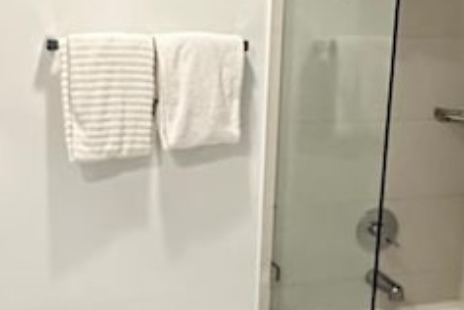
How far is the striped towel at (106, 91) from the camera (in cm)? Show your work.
Endpoints: (106, 33), (106, 163)
Actual size ≈ 36.7 cm
Size in pixels = 163 - 33 = 130 px
Focal length ≈ 680 px
Distance from the camera = focal length * actual size / size in pixels = 680 * 36.7 / 130 = 192.0 cm
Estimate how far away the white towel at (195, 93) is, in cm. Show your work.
Endpoints: (200, 32), (200, 150)
Actual size ≈ 34.9 cm
Size in pixels = 150 - 32 = 118 px
Distance from the camera = focal length * actual size / size in pixels = 680 * 34.9 / 118 = 201.1 cm
